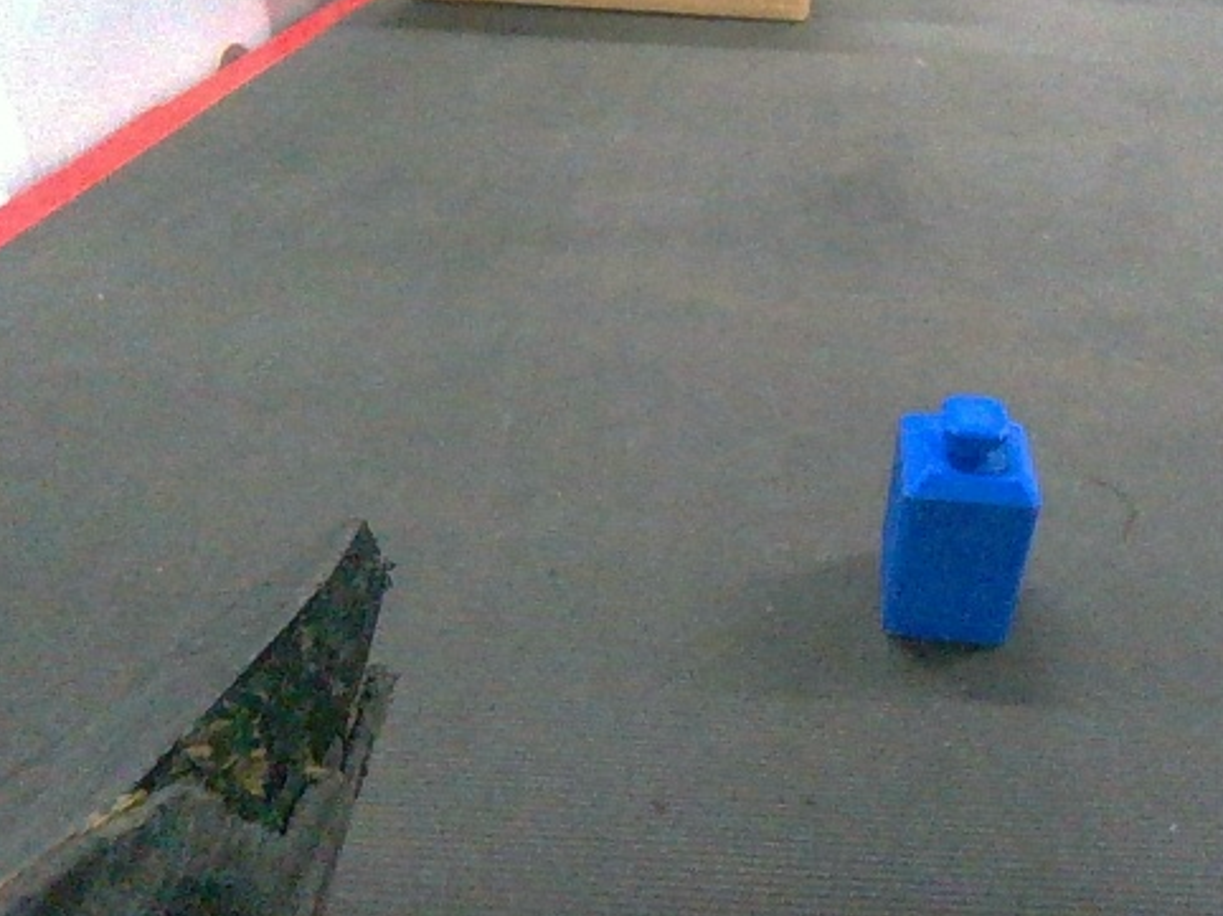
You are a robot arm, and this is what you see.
Prompt: Tell me the width of the blue container at column 962, row 496 in the real world.
Response: 1.9 in

